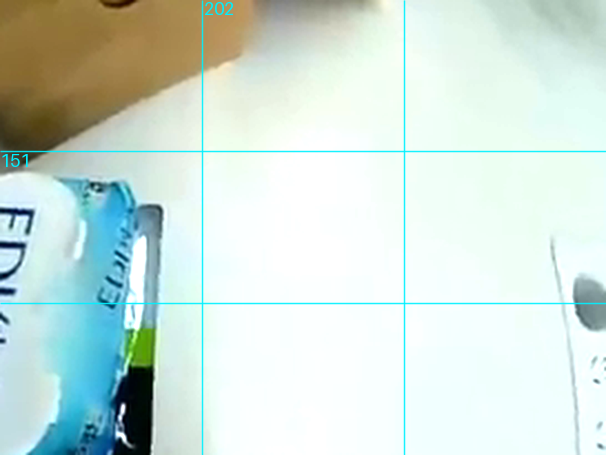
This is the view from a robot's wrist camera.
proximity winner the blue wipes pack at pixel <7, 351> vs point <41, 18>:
the blue wipes pack at pixel <7, 351>
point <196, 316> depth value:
8 in
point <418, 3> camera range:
14 in
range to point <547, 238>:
11 in
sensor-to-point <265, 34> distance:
12 in
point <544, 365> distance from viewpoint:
10 in
